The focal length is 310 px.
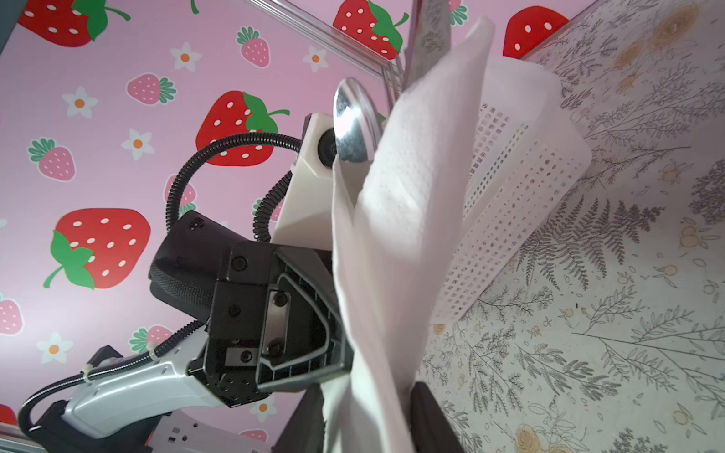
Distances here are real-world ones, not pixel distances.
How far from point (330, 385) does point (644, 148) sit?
1.162 feet

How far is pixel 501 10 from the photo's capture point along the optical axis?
54.1cm

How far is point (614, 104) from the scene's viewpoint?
0.339m

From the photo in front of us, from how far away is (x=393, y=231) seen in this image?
93 mm

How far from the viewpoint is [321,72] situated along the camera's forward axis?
781mm

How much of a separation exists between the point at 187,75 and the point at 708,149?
34.28 inches

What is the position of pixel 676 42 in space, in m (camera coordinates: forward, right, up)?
(0.296, 0.309, 0.170)

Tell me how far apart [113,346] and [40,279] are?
0.193 metres

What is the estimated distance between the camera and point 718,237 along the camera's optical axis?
21.3 centimetres

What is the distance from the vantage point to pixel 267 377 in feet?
0.472

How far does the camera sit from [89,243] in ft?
2.186

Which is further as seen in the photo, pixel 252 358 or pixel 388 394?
pixel 252 358

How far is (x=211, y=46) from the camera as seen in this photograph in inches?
28.56

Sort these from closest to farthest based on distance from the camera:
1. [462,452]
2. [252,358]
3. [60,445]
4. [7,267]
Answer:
[462,452]
[252,358]
[60,445]
[7,267]

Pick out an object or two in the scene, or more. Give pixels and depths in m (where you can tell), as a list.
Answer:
- counter (644,338): 0.232 m
- utensils (350,125)
- paper napkin (407,224): 0.092 m

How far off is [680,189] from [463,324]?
0.921ft

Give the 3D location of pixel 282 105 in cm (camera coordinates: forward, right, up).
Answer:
(75.9, -19.6, 27.9)

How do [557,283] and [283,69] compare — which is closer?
[557,283]
